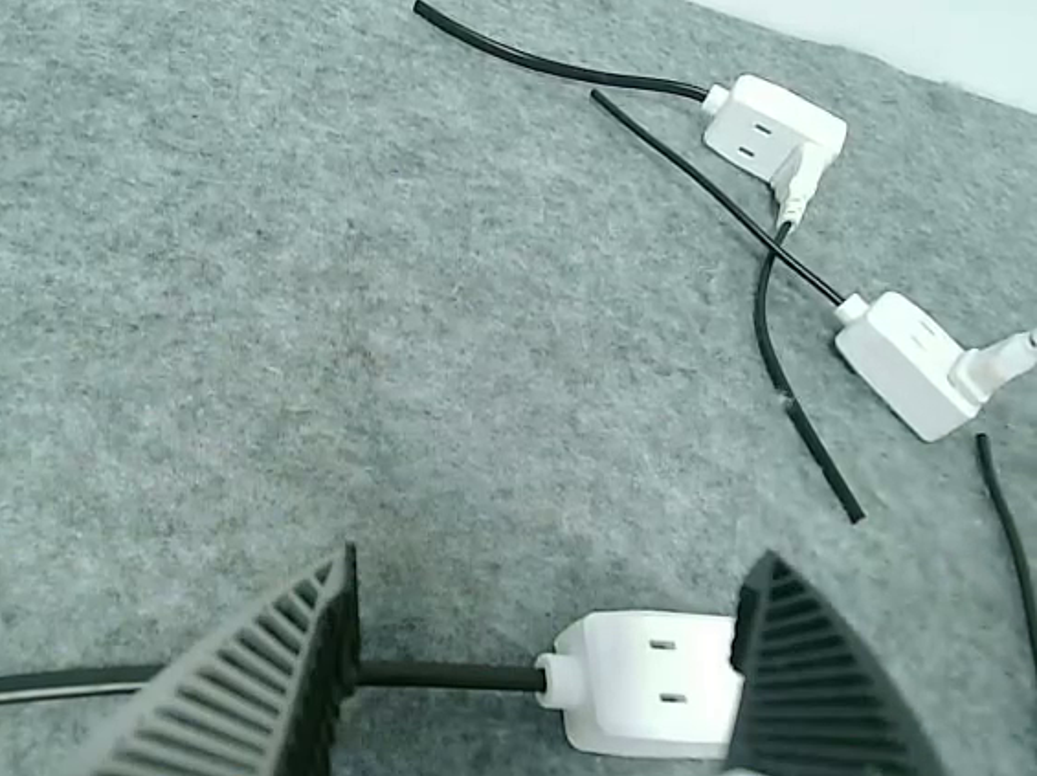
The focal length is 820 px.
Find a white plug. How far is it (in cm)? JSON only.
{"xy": [643, 683], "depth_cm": 18.1}
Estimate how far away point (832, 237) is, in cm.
34.2
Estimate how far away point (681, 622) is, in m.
0.193
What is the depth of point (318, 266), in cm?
24.2
